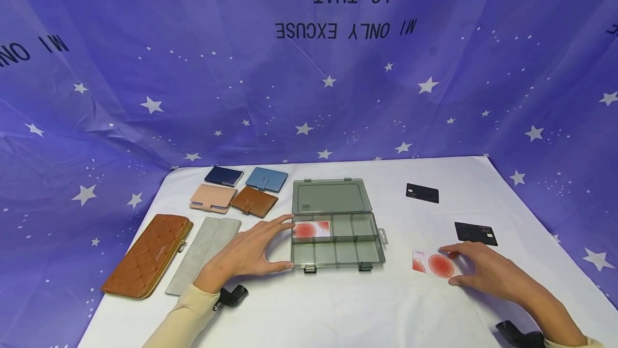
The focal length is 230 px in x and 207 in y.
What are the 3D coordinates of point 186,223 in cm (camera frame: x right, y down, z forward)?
(-29.3, 13.0, 53.7)

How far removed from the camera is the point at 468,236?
0.536 metres

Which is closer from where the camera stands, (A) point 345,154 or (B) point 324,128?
(B) point 324,128

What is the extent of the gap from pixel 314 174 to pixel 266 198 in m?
0.162

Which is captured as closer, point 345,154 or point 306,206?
point 306,206

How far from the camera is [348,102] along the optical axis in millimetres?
545

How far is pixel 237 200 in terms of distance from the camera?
59.8 centimetres

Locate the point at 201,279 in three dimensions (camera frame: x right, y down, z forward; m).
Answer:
(-0.192, 0.206, 0.400)

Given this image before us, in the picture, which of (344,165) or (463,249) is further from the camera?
(344,165)

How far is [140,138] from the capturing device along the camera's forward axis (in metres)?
0.549

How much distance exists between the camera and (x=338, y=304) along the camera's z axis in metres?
0.446

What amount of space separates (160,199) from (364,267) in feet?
1.838

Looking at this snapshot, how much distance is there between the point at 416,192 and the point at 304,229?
13.13 inches

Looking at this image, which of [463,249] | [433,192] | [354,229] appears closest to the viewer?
[463,249]

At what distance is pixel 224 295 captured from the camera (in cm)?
42.5

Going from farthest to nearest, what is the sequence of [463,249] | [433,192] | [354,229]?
1. [433,192]
2. [354,229]
3. [463,249]

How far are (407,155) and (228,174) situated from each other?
55.4 cm

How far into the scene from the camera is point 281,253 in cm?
52.0

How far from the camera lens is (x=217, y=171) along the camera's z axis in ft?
2.224

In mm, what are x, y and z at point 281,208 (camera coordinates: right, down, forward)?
(-73, 97, 583)

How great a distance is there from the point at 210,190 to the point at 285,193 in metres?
0.204

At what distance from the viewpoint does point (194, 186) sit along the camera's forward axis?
64.0 centimetres

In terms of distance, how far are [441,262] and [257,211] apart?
442 millimetres
